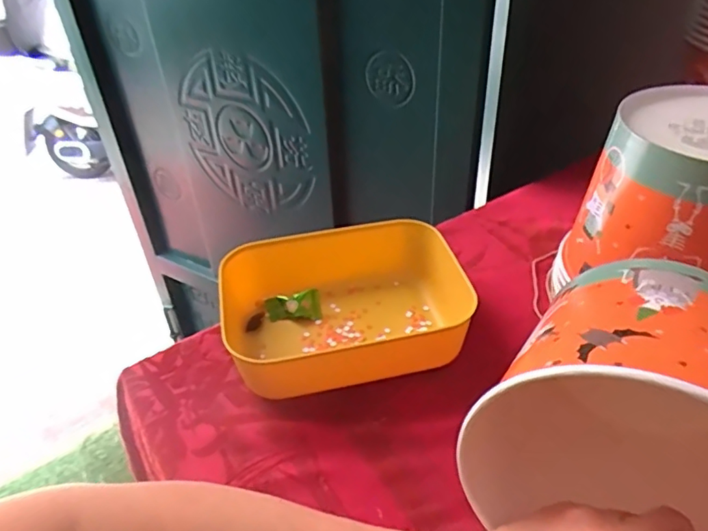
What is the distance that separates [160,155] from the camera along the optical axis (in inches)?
44.57

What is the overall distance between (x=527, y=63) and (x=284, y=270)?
372mm

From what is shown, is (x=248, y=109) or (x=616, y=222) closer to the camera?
(x=616, y=222)

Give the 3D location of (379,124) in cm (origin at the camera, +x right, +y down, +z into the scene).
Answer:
(3.4, -18.9, 73.7)

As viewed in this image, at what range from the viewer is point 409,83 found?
67.1cm

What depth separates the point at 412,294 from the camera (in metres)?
0.509

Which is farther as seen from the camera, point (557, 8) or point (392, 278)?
point (557, 8)

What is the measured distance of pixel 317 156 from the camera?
809 millimetres

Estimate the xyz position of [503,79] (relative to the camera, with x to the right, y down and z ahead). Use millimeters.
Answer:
(171, -212, 626)

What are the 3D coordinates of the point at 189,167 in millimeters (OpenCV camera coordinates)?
(-321, -191, 1071)

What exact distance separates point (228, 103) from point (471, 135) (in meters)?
0.415

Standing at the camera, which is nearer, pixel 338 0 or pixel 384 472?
pixel 384 472

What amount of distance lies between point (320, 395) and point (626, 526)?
0.222 metres

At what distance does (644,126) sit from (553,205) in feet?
0.717

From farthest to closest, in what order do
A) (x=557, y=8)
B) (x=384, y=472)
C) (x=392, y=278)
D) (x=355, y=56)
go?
(x=355, y=56)
(x=557, y=8)
(x=392, y=278)
(x=384, y=472)

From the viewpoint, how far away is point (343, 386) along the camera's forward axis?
420 mm

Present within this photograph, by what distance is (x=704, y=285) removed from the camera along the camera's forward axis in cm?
30.5

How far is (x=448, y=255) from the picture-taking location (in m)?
0.463

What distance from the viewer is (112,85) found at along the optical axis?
1.094 meters

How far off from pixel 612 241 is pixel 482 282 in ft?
0.456

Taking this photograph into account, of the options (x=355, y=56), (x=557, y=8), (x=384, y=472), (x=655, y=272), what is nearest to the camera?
(x=655, y=272)

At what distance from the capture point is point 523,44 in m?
0.611

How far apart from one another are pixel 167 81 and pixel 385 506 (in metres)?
0.779
